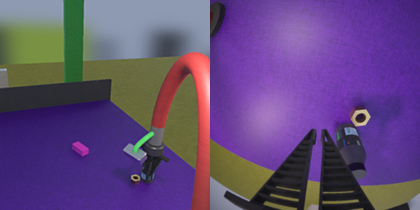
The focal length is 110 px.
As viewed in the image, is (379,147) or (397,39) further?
(379,147)

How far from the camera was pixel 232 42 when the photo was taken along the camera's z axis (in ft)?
0.548

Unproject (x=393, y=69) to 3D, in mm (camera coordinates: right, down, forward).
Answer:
(138, -65, 161)

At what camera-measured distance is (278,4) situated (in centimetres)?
13.6

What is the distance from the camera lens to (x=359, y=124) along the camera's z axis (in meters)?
0.192

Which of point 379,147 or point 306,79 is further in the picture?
point 379,147

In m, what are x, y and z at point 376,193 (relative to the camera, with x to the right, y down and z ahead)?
(1.169, 1.797, 1.550)

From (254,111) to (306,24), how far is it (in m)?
0.197

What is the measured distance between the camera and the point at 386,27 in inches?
5.25

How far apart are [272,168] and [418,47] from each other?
486mm

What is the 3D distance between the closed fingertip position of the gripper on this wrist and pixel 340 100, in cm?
9.3

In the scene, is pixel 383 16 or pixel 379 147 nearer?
pixel 383 16

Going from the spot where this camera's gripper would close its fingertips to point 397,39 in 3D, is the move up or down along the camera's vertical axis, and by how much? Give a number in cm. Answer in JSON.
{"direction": "up", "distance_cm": 14.5}

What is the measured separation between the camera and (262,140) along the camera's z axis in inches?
9.99

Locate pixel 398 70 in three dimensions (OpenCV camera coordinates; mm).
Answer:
(150, -64, 160)

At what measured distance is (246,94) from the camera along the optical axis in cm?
20.9

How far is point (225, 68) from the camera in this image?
0.623ft

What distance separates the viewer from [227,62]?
18.4 centimetres

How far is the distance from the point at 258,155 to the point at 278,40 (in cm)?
29.6

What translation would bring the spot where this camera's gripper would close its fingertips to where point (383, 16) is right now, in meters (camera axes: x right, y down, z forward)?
(0.106, -0.183, 0.005)

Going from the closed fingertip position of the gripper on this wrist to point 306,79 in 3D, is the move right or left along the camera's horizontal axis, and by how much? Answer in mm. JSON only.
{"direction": "left", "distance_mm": 20}

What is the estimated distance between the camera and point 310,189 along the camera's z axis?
148.8 cm

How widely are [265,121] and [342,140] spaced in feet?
0.533

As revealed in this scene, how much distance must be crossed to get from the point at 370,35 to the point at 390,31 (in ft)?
0.135

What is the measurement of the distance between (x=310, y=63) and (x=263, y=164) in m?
0.321
